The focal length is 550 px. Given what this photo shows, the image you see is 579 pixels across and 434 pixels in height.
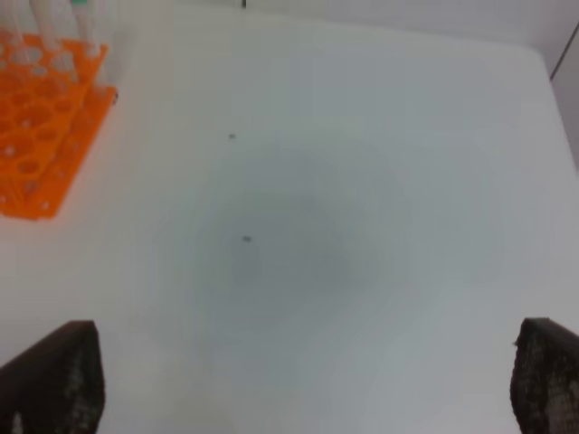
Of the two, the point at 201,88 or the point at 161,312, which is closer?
the point at 161,312

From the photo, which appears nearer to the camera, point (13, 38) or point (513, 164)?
point (13, 38)

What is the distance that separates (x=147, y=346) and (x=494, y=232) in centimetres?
31.0

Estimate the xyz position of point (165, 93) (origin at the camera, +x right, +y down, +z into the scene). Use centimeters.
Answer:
(-12.8, -12.6, 56.3)

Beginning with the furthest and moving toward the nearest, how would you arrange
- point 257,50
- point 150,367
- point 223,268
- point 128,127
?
point 257,50 > point 128,127 > point 223,268 > point 150,367

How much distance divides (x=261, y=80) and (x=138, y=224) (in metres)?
0.223

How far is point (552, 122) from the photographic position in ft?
1.954

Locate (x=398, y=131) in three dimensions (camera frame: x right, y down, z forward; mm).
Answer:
(109, -88, 563)

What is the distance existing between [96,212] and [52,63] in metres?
0.139

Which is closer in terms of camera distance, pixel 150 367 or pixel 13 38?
pixel 150 367

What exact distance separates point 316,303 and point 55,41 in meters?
0.319

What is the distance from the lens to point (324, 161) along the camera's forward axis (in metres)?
0.527

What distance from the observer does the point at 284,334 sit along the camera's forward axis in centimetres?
41.2

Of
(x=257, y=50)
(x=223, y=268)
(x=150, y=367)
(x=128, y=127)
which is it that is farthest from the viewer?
(x=257, y=50)

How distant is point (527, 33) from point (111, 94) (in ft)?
1.602

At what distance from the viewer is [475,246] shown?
1.582 feet

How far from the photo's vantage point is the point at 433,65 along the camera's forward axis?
25.11 inches

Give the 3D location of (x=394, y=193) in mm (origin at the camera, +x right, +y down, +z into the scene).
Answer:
(96, -23, 512)

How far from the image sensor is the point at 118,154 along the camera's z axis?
0.507 meters

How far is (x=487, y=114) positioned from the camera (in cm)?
59.3

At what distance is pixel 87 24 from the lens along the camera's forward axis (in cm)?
47.9

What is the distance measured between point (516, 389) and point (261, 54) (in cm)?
55.1

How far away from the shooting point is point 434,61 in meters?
0.643
